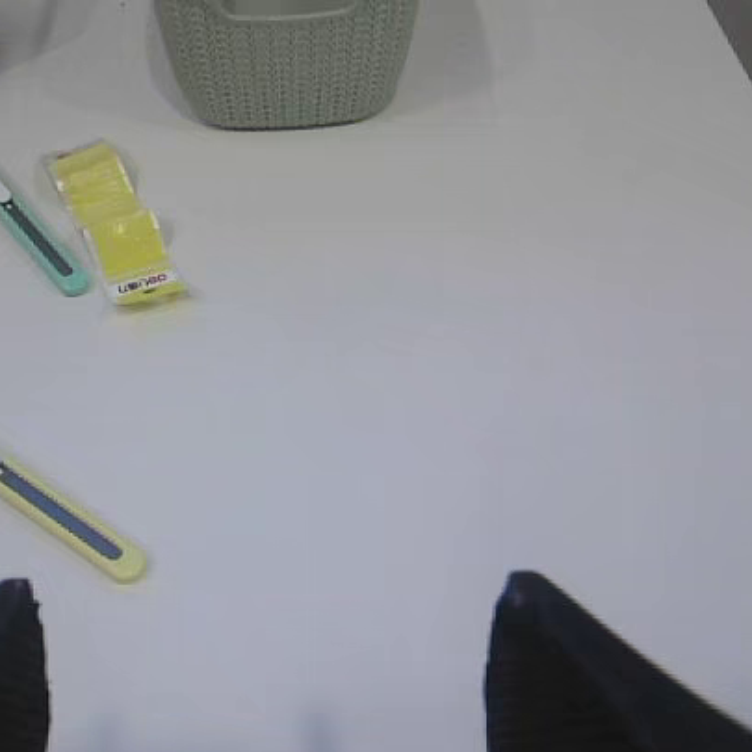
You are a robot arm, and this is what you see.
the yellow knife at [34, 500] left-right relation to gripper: Left.
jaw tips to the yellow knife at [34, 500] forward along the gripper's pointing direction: 0.233 m.
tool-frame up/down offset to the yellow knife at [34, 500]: Down: 0.118 m.
